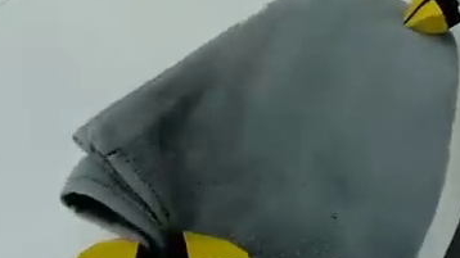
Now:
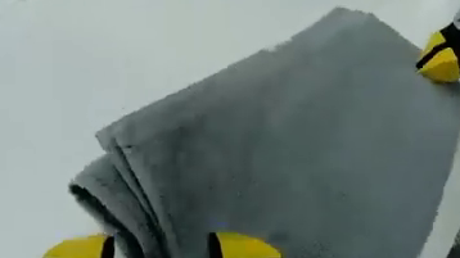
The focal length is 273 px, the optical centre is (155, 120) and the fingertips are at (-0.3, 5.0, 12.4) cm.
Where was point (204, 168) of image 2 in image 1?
[190, 161]
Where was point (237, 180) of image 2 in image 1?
[226, 169]
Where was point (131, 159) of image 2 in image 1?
[114, 160]
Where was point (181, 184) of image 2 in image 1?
[169, 181]
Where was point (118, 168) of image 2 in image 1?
[107, 169]
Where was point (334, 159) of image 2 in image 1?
[330, 132]
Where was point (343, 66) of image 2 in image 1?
[324, 29]
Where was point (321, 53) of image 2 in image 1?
[300, 18]
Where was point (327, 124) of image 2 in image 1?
[317, 95]
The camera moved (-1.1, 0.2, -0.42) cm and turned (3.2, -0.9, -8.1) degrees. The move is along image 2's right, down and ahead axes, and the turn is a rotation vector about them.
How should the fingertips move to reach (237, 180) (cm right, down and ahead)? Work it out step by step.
Same point in image 1: (226, 169)
Lens distortion: too large to triangulate
Depth ≈ 14.1 cm
Right of the camera ≈ 4.4 cm
Down from the camera ≈ 3.3 cm
Offset = (right, down, depth) − fingertips = (4.4, 3.3, 14.1) − (-0.3, 5.0, 12.4) = (4.7, -1.7, 1.7) cm
Would closing now pinch that exact spot? no
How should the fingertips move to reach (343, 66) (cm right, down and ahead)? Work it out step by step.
Same point in image 1: (324, 29)
Lens distortion: too large to triangulate
Depth ≈ 18.5 cm
Right of the camera ≈ 15.8 cm
Down from the camera ≈ -4.6 cm
Offset = (right, down, depth) − fingertips = (15.8, -4.6, 18.5) − (-0.3, 5.0, 12.4) = (16.1, -9.6, 6.1) cm
Would closing now pinch that exact spot? no
